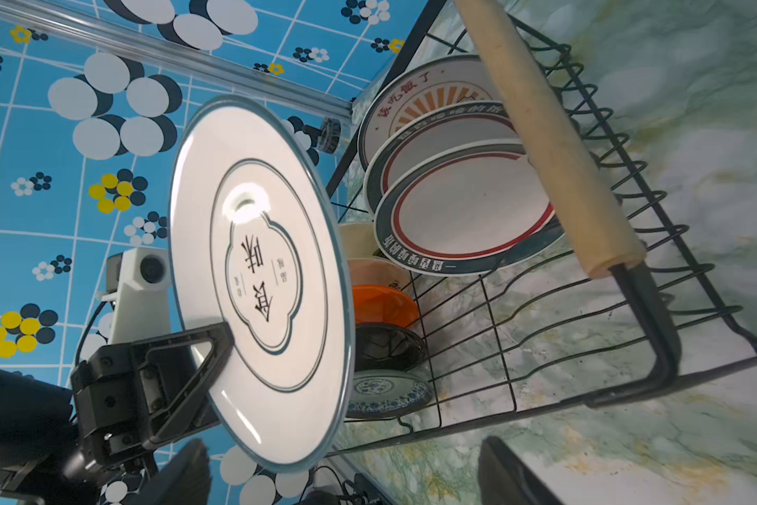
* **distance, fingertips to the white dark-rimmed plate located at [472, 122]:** 0.29 metres
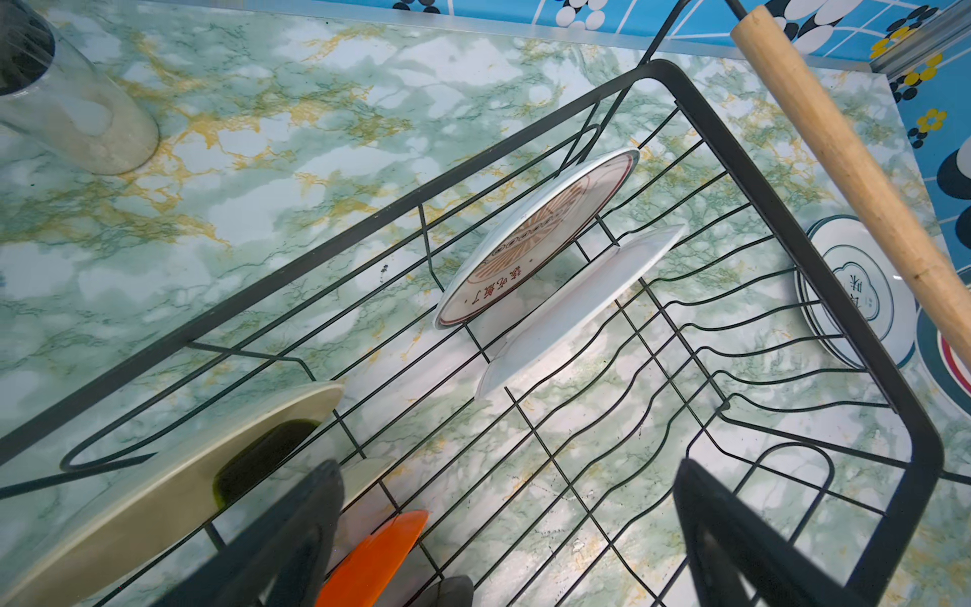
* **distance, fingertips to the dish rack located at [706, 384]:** 0.34 metres
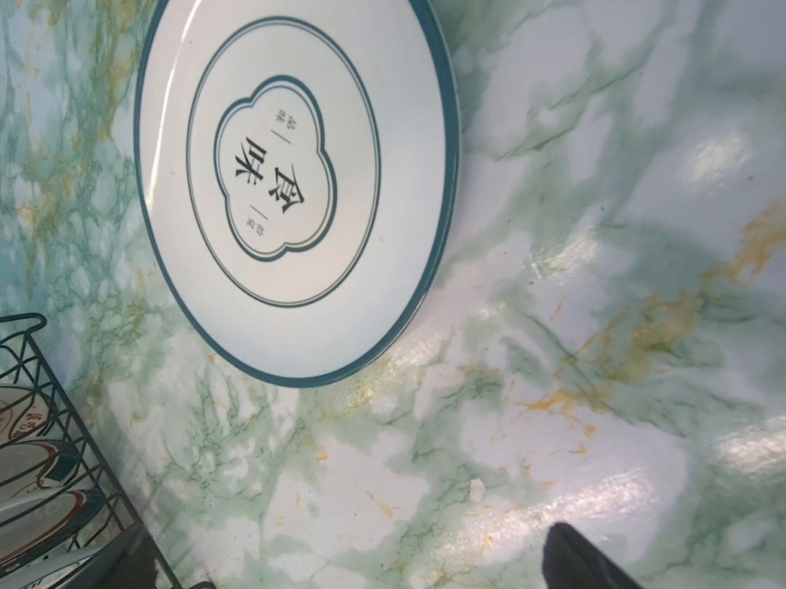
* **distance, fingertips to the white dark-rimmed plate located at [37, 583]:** 0.31 metres
